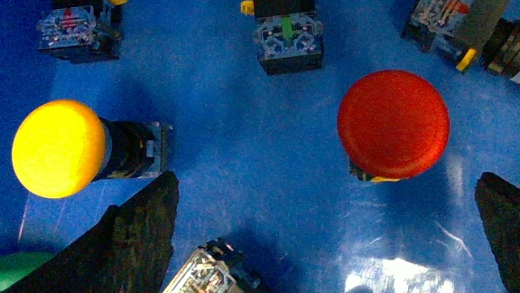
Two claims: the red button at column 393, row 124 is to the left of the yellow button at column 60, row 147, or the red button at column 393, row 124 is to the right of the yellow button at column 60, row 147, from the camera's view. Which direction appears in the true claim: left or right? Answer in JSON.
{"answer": "right"}

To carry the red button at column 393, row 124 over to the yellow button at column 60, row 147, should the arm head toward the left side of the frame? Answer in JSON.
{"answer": "yes"}

